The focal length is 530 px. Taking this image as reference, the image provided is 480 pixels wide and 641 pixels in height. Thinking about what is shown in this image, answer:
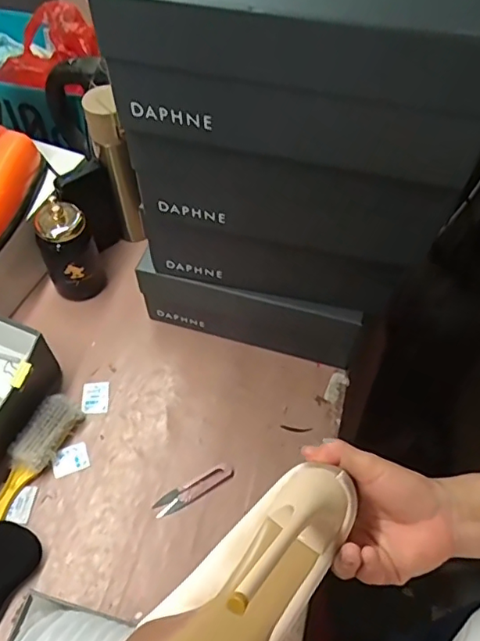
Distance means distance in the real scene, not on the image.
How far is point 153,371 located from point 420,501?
1.436 ft

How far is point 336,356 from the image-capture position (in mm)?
732

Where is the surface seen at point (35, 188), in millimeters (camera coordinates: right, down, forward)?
(-298, -191, 771)

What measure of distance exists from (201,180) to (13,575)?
0.48 meters

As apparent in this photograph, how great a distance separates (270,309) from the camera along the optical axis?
67.6 centimetres

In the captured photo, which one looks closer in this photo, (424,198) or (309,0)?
(309,0)

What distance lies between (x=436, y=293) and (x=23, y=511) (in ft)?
2.34

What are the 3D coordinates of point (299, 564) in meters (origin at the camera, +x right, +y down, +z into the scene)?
(0.041, 0.169, 0.364)

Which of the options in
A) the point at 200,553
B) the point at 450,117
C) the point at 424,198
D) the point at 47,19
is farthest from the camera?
the point at 47,19

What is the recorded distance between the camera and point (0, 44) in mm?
1014

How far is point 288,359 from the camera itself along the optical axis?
29.50 inches

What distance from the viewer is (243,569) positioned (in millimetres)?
362

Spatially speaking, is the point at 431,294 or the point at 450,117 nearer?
the point at 450,117

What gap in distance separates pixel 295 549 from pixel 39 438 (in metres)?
0.40

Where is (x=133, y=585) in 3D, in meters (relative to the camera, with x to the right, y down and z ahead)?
(-0.120, 0.299, 0.585)

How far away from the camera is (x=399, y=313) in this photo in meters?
0.97

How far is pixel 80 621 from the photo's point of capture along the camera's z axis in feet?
1.54

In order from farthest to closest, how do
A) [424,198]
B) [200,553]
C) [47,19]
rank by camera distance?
1. [47,19]
2. [200,553]
3. [424,198]

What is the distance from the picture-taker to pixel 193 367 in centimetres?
74.8

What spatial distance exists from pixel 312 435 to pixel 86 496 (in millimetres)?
294

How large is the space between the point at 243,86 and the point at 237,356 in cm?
41.3

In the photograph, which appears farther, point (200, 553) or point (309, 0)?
point (200, 553)

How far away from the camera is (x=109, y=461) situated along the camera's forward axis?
0.66 metres
